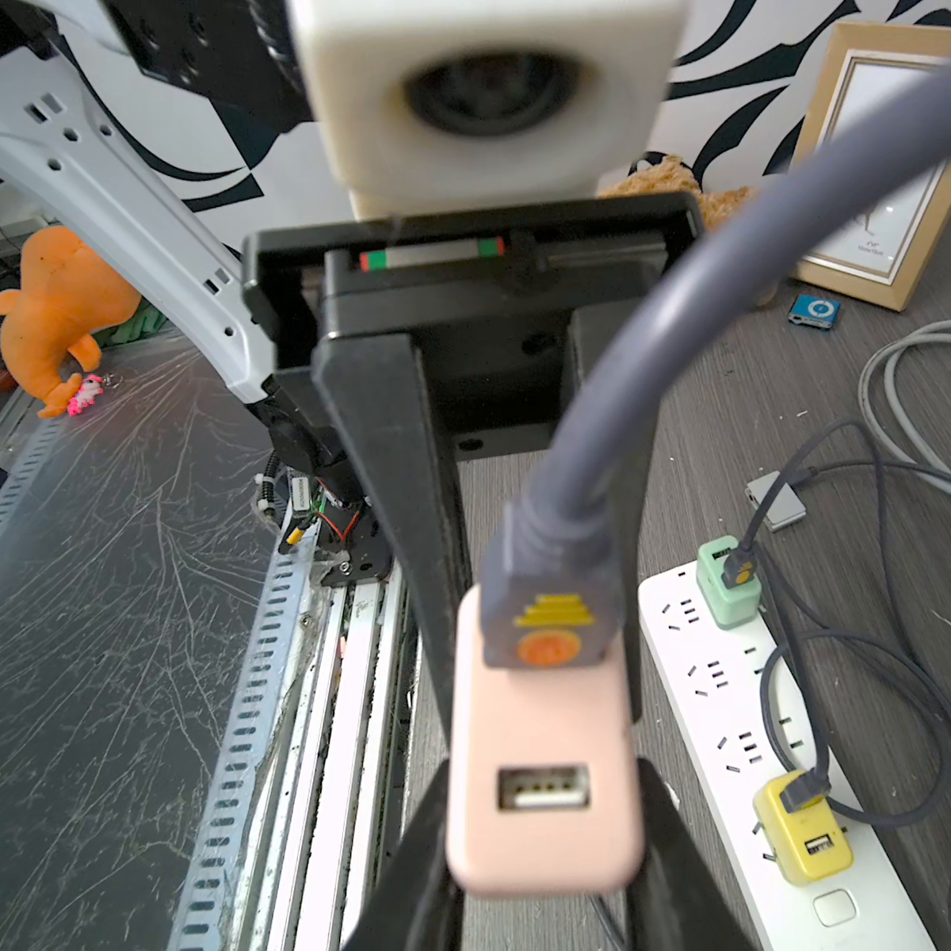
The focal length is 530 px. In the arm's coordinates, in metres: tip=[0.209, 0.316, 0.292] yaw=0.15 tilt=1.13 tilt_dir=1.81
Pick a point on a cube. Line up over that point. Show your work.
Cube: pixel (542, 785)
Going straight down, the gripper lands at: (554, 784)
Gap right in the image ≈ 0.002 m
Gap up in the image ≈ -0.005 m
Image right, in the arm's axes = (cos(yaw), sin(yaw)) = (cos(0.15), sin(0.15)) = (0.989, 0.149)
Image up, in the arm's axes = (-sin(yaw), cos(yaw)) = (-0.149, 0.989)
Move = gap right · image right + gap up · image up = 0.002 · (0.989, 0.149) + (-0.005) · (-0.149, 0.989) = (0.003, -0.005) m
New position = tip + move = (0.209, 0.316) + (0.003, -0.005) = (0.212, 0.311) m
Length of the move = √(0.003² + (-0.005)²) = 0.006 m
Lined up before moving (within 0.02 m)? 0.006 < 0.02, so yes
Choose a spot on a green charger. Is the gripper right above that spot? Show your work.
Green charger: pixel (720, 596)
Going straight down, the gripper lands at: (554, 784)
Gap right in the image ≈ 0.066 m
Gap up in the image ≈ 0.130 m
Image right, in the arm's axes = (cos(yaw), sin(yaw)) = (cos(0.15), sin(0.15)) = (0.989, 0.149)
Image up, in the arm's axes = (-sin(yaw), cos(yaw)) = (-0.149, 0.989)
Move = gap right · image right + gap up · image up = 0.066 · (0.989, 0.149) + 0.130 · (-0.149, 0.989) = (0.046, 0.138) m
New position = tip + move = (0.209, 0.316) + (0.046, 0.138) = (0.255, 0.454) m
Length of the move = √(0.046² + 0.138²) = 0.145 m
Lined up (within 0.02 m)? 0.145 ≥ 0.02, so no
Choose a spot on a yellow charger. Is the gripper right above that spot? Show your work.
Yellow charger: pixel (803, 831)
Going straight down, the gripper lands at: (554, 784)
Gap right in the image ≈ 0.084 m
Gap up in the image ≈ 0.015 m, after correcting for the viewing angle (in raw pixels, the point is below the landing spot)
Image right, in the arm's axes = (cos(yaw), sin(yaw)) = (cos(0.15), sin(0.15)) = (0.989, 0.149)
Image up, in the arm's axes = (-sin(yaw), cos(yaw)) = (-0.149, 0.989)
Move = gap right · image right + gap up · image up = 0.084 · (0.989, 0.149) + 0.015 · (-0.149, 0.989) = (0.081, 0.027) m
New position = tip + move = (0.209, 0.316) + (0.081, 0.027) = (0.290, 0.343) m
Length of the move = √(0.081² + 0.027²) = 0.085 m
Lined up (within 0.02 m)? 0.085 ≥ 0.02, so no
